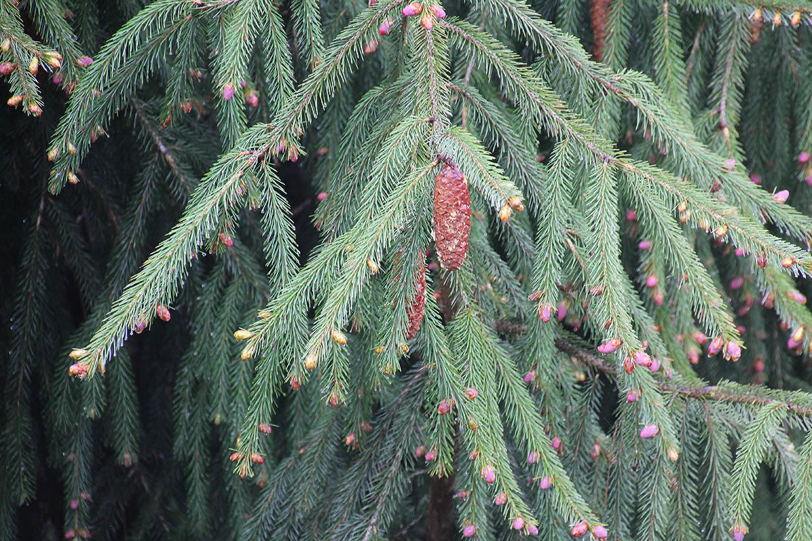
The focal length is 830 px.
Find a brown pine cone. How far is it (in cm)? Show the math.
Pixel: (451, 216)
Endpoints: (450, 165), (452, 269)
Apparent size = √((452 − 450)² + (269 − 165)²) = 104 px
Physical size ≈ 10.2 cm
Distance = focal length × physical size / apparent size = 830 × 10.2 / 104 = 81.4 cm
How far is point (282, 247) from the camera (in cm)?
93.2
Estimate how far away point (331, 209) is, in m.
0.99
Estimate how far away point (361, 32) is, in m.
0.93
